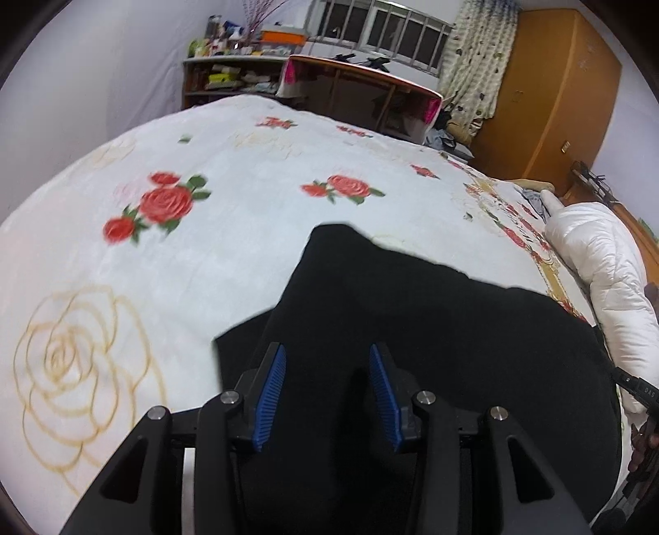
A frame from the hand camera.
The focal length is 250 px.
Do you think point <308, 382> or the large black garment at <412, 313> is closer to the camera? Point <308, 382> is closer.
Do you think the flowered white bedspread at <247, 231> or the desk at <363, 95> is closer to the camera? The flowered white bedspread is closer.
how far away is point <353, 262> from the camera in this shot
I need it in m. Estimated at 0.180 m.
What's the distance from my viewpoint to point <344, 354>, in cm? It's 13.1 cm away.
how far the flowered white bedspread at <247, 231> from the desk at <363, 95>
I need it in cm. Around 172.7 cm, point to point.
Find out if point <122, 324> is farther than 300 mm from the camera nope
